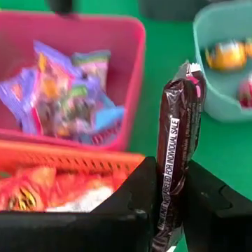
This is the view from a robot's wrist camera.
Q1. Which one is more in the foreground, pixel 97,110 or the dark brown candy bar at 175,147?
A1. The dark brown candy bar at 175,147.

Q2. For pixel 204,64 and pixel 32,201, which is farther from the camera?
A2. Pixel 204,64.

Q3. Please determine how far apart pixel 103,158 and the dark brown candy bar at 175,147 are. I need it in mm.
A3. 97 mm.

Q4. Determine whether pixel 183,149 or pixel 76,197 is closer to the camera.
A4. Pixel 183,149.

